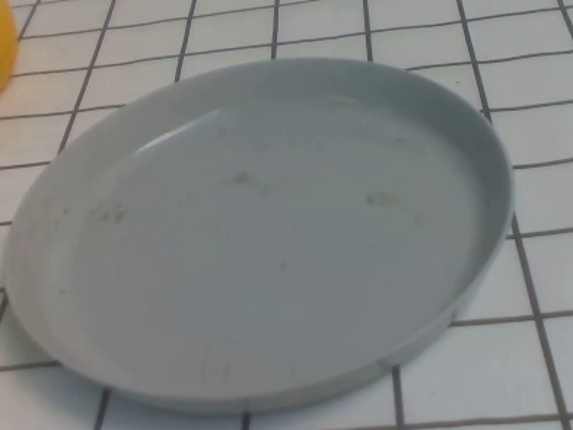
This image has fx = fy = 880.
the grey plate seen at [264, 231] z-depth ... 14.4 inches
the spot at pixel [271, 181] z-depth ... 15.3 inches
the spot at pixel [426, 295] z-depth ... 12.7 inches
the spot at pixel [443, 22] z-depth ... 19.2 inches
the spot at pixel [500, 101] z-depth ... 16.6 inches
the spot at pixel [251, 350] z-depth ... 12.5 inches
